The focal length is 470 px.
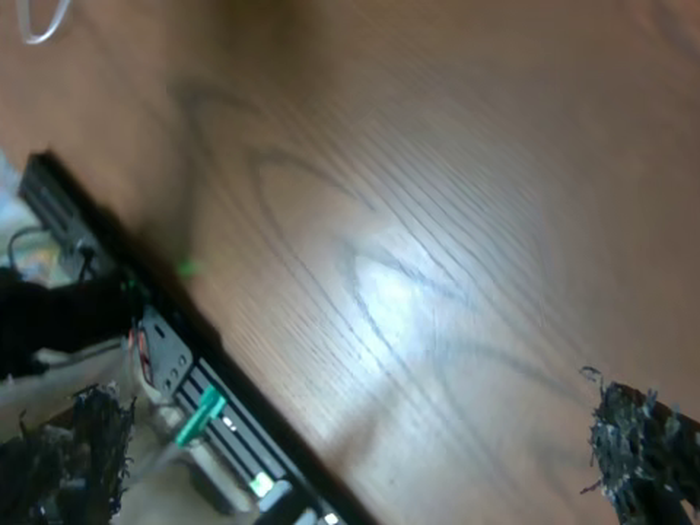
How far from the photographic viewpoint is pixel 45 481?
76 millimetres

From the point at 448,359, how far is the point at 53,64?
491 millimetres

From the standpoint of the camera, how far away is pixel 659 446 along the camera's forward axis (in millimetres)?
70

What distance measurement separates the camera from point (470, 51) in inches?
11.43

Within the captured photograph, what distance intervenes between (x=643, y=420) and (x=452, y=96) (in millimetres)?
261

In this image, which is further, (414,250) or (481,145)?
(414,250)

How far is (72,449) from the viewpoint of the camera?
8.2 centimetres

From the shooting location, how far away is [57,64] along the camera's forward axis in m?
0.48

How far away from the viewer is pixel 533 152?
0.931ft

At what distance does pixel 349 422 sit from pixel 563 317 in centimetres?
18.8

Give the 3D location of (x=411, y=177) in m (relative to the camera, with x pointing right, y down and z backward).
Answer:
(0.042, -0.058, -0.323)

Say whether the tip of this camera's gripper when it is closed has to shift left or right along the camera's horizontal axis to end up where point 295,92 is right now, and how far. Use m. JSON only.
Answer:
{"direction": "left", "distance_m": 0.040}

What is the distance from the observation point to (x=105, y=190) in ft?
1.58

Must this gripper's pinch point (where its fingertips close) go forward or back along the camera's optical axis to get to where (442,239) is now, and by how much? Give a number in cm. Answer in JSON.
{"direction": "forward", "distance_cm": 22.6}

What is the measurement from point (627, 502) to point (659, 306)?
226 millimetres

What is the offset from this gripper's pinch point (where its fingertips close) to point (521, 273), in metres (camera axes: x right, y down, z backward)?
(0.109, -0.027, -0.205)

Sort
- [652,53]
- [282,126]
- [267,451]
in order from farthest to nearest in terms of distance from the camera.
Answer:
[267,451] → [282,126] → [652,53]

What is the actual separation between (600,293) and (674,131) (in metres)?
0.10

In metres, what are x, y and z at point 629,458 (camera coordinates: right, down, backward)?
(0.046, 0.033, -0.078)

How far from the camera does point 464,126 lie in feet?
0.98

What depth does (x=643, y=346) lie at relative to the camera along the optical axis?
0.900 feet

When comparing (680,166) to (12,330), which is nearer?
(680,166)

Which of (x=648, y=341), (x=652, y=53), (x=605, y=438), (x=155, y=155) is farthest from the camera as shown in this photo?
(x=155, y=155)

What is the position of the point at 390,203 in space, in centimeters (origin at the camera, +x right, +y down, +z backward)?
(2.8, -4.2, -33.4)

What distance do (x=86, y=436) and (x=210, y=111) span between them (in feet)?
1.17

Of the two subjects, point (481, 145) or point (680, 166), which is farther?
point (481, 145)

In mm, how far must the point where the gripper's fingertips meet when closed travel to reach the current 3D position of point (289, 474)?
343
